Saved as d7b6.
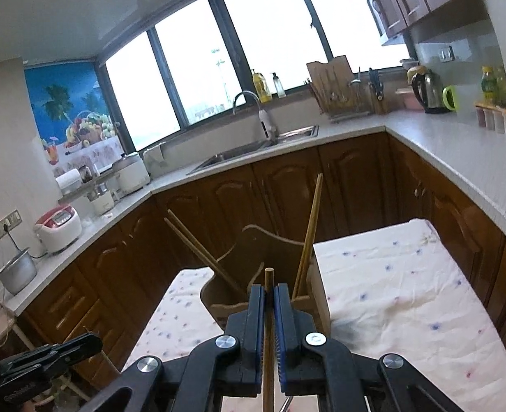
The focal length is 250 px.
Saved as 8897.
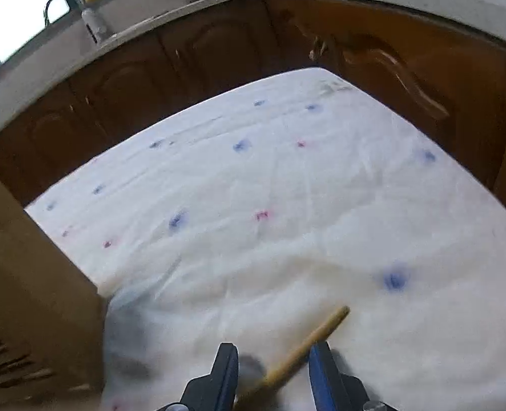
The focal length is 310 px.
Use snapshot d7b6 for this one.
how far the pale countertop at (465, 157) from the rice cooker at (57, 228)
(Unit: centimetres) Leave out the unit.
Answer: 158.9
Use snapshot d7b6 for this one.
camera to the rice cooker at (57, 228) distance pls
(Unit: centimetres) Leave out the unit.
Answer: 98.0
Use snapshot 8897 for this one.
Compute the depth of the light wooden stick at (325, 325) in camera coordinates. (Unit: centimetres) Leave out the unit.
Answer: 11.7
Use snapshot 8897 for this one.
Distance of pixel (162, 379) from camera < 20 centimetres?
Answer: yes
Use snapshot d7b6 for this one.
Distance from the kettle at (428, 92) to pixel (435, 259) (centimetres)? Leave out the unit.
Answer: 116.0
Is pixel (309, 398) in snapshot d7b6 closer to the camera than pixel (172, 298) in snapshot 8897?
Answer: no
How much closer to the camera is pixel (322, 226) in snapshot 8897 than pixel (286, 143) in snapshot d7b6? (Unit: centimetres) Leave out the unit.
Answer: 110.3
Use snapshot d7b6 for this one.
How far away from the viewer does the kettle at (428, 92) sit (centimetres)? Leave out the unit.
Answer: 102.3
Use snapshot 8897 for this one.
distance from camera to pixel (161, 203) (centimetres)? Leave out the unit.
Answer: 21.1
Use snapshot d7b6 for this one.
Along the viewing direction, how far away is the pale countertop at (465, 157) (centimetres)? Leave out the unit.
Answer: 43.6
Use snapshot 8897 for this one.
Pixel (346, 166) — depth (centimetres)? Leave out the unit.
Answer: 18.6
